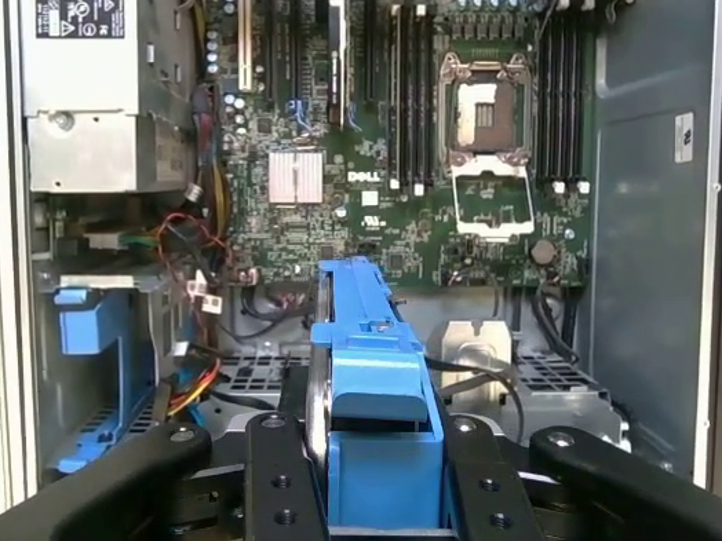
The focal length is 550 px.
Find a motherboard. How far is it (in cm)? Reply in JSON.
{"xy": [403, 77], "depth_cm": 45.0}
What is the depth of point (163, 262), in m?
0.381
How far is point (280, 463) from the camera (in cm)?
9.5
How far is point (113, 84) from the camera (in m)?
0.310
